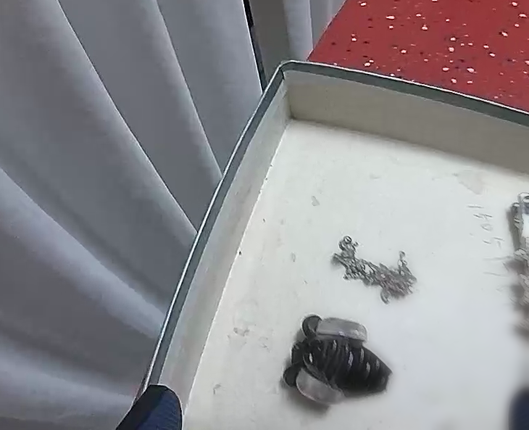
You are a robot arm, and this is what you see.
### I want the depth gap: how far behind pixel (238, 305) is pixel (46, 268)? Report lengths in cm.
12.6

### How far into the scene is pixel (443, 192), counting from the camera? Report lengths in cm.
17.7

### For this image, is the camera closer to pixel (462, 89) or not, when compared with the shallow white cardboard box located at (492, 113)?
No.

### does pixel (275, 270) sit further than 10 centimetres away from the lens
Yes.

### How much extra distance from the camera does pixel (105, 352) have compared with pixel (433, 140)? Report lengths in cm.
24.8

